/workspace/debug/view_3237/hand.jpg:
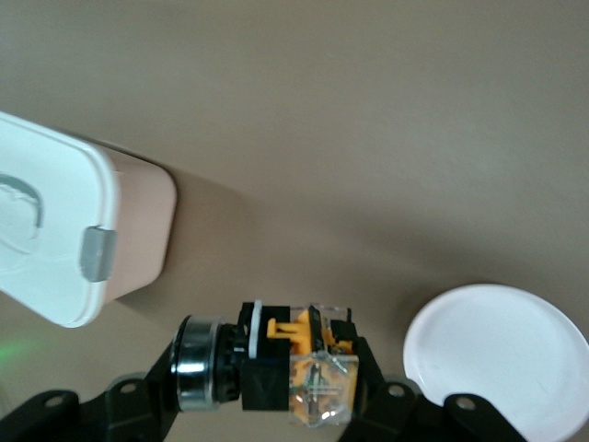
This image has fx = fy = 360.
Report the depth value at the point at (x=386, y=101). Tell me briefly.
I'd estimate 16.7 in.
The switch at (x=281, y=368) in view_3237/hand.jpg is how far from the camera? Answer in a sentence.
The camera is 4.7 in from the switch at (x=281, y=368) in view_3237/hand.jpg.
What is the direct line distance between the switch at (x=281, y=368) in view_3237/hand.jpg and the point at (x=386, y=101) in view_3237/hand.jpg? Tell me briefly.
Around 14.8 in.
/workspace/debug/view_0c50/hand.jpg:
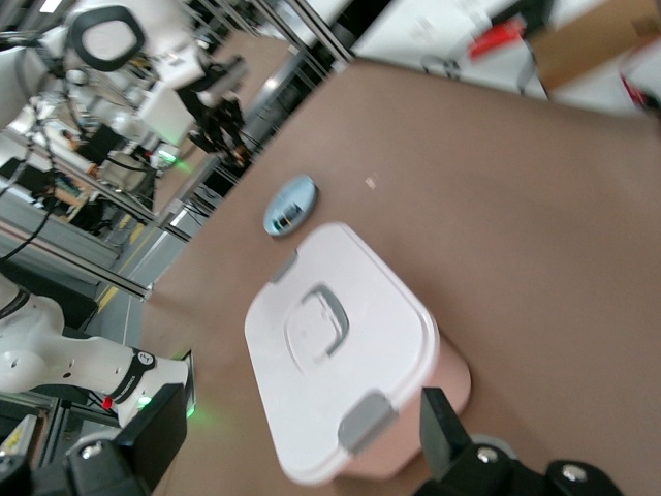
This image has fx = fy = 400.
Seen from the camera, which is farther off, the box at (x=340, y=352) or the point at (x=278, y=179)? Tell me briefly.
the point at (x=278, y=179)
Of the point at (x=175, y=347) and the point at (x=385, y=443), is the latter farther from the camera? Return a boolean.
False
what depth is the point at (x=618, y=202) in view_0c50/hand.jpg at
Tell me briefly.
About 19.4 in from the camera.
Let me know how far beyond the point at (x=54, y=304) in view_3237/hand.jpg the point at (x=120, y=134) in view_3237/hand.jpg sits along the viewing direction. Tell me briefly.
That's about 5.6 in.
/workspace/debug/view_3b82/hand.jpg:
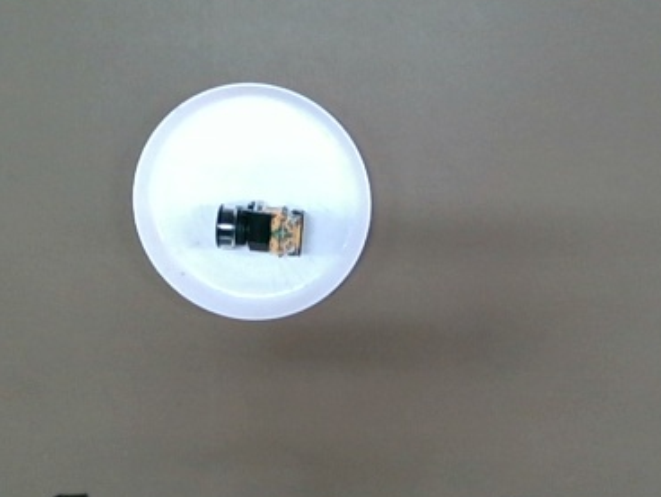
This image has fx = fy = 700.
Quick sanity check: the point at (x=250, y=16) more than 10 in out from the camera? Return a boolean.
True
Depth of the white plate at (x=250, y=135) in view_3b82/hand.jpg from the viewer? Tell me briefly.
Looks like 21.6 in.
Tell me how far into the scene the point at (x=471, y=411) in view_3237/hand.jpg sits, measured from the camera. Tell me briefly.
3.9 in, roughly.
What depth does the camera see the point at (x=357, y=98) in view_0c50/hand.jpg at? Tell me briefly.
The point at (x=357, y=98) in view_0c50/hand.jpg sits about 46.2 in away.
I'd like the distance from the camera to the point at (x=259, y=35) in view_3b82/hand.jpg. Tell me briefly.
The point at (x=259, y=35) in view_3b82/hand.jpg sits about 21.1 in away.
